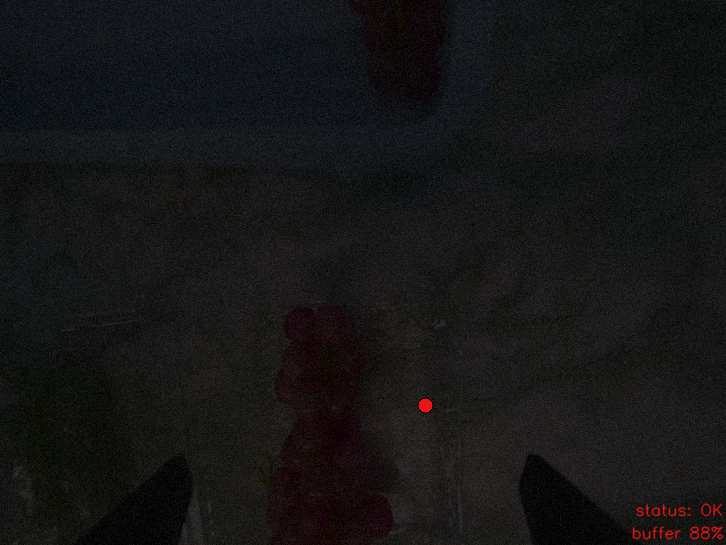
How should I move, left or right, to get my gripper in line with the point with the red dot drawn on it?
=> Looks like right.
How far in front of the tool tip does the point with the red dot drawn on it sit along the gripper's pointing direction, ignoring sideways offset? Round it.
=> Roughly 0.08 m ahead of the tips.
